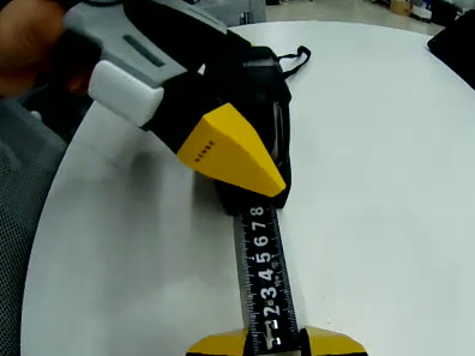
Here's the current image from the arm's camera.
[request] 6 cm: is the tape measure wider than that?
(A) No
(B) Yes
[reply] (A) No
